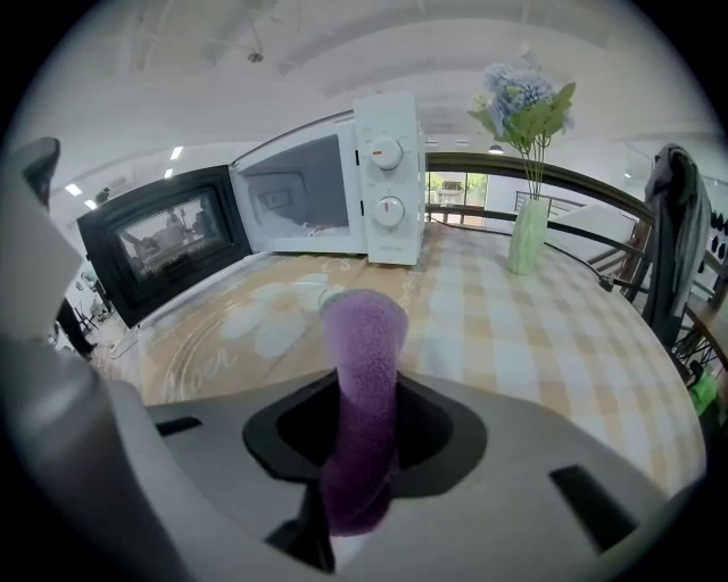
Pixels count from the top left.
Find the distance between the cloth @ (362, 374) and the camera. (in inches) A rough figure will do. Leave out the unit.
3
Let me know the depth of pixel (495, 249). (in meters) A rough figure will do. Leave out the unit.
0.32
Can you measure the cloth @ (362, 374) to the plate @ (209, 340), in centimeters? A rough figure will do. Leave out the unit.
20
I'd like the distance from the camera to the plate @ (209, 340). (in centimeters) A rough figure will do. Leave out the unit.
16
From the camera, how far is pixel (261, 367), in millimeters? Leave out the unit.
129
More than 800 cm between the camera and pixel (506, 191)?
no
